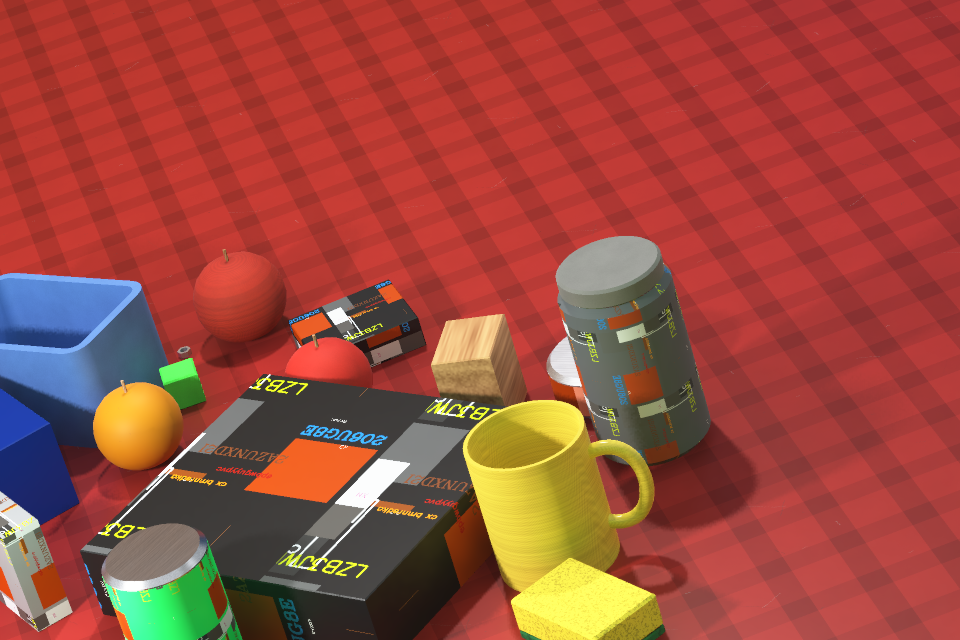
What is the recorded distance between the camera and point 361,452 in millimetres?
2757

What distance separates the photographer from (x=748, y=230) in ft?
9.852

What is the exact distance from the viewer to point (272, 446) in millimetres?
2796

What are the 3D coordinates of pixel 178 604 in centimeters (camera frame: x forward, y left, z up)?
(259.2, 20.0, -18.9)

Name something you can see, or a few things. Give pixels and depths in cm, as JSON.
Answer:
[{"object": "block", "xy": [478, 362], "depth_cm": 280.4}]

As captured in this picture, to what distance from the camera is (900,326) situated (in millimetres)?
2826

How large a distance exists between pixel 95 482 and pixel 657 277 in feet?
1.638

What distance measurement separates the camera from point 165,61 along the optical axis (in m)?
3.543

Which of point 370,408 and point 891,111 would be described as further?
point 891,111

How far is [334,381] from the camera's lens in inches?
113.27

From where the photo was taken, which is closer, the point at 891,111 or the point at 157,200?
the point at 891,111

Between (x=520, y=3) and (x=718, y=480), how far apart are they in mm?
848

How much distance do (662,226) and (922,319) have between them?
29.0cm

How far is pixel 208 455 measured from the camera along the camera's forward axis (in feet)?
9.213

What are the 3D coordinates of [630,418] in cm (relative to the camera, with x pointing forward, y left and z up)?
(272.6, -10.5, -6.9)

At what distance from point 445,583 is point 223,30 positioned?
1.027 meters

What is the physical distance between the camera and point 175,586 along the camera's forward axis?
2.586 meters
